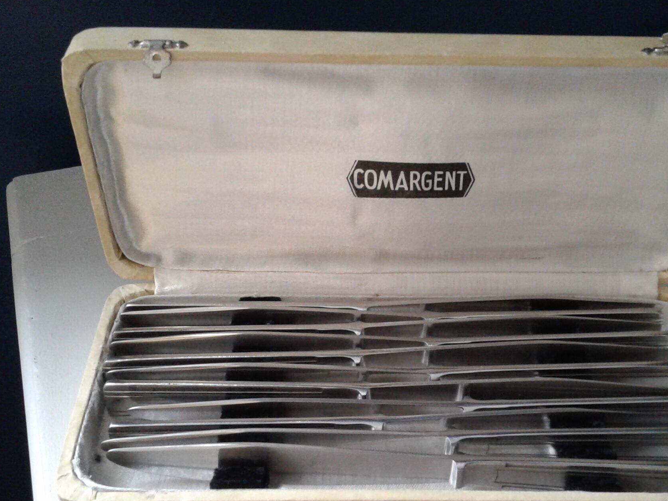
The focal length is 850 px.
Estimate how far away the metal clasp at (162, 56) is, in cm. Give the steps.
Edges: (129, 45), (187, 45)
Real span: about 2.2 cm
Span in the image = 187 - 129 = 58 px
Distance = focal length * real span / span in the image = 850 * 2.2 / 58 = 32.2 cm
